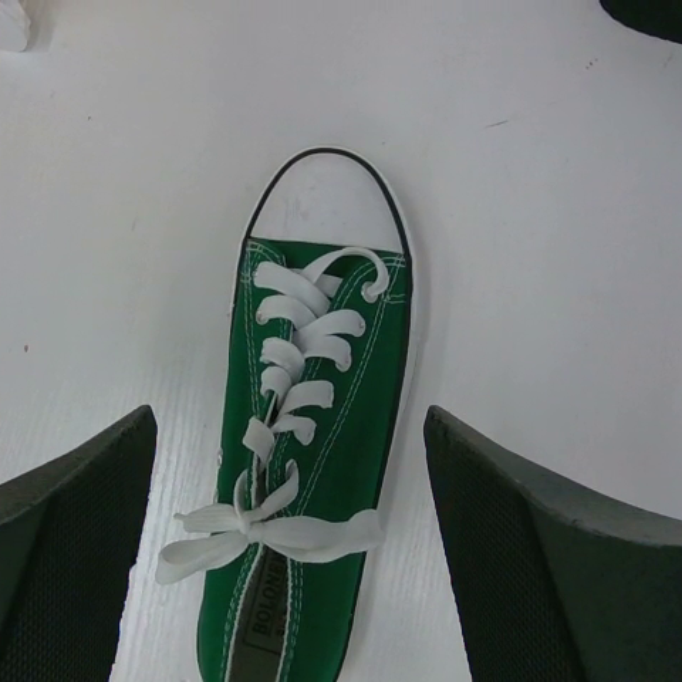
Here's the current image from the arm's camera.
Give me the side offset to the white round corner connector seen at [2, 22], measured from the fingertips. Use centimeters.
That's 16.3 cm left.
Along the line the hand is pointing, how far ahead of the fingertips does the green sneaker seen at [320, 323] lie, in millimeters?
Roughly 74 mm.
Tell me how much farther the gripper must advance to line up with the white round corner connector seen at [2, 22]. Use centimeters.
26.2 cm or so.
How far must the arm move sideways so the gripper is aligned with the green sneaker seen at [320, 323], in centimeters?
Estimate: 1.3 cm right.
